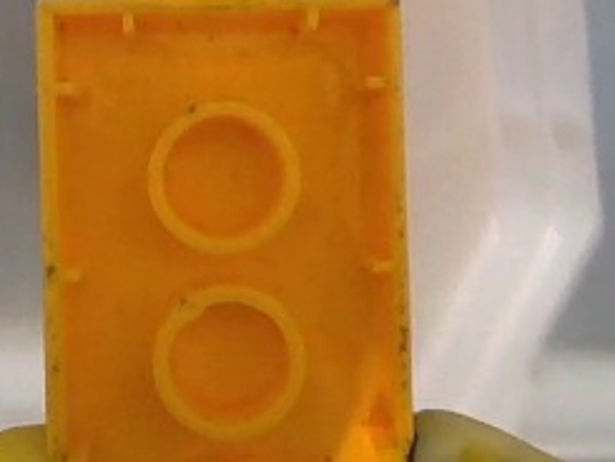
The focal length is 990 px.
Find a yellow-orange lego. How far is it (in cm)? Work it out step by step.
Position in the image: (224, 149)
Opposite edges: (49, 360), (407, 350)
Size in the image = sqrt((407 - 49)^2 + (360 - 350)^2) = 358 px
Physical size ≈ 3.0 cm
Depth = focal length * physical size / size in the image = 990 * 3.0 / 358 = 8.3 cm
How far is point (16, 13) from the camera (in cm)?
23.4
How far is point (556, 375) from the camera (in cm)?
19.5
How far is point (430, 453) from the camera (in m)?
0.082
